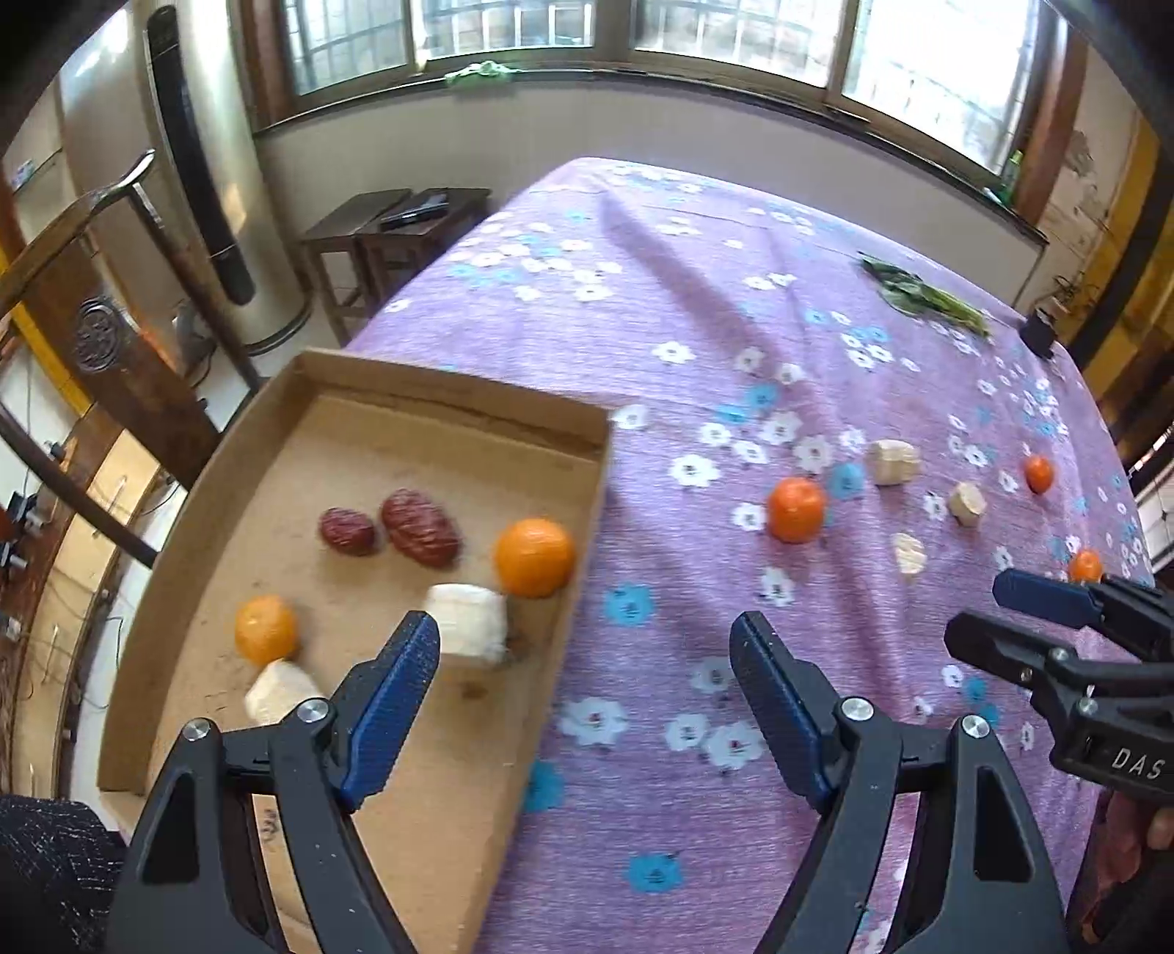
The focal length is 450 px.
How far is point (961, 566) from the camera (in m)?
0.217
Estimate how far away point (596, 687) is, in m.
0.189
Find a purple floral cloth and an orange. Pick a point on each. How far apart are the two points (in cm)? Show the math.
Purple floral cloth: at (719, 312), depth: about 30.6 cm
Orange: at (536, 551), depth: about 18.8 cm
Difference across the image: about 20.0 cm
Depth difference = 30.6 - 18.8 = 11.8 cm
Straight-line distance = sqrt(difference across the image^2 + depth difference^2) = sqrt(20.0^2 + 11.8^2) = 23.2 cm
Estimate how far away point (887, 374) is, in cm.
31.0
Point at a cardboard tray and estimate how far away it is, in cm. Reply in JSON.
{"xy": [344, 428], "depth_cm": 24.8}
